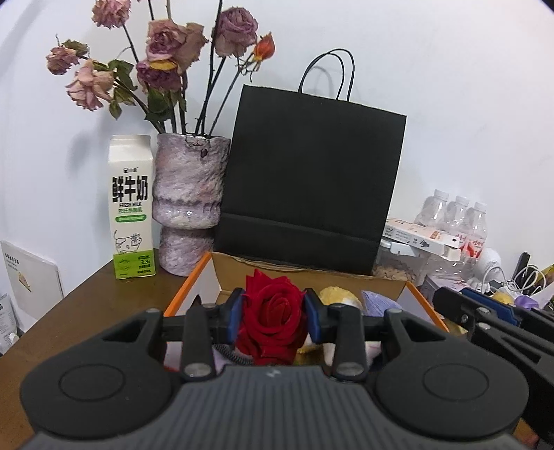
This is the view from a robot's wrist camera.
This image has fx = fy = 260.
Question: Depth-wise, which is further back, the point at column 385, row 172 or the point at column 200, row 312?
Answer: point at column 385, row 172

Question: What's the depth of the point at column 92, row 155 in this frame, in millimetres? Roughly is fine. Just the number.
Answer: 486

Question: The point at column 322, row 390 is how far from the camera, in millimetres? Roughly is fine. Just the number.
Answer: 51

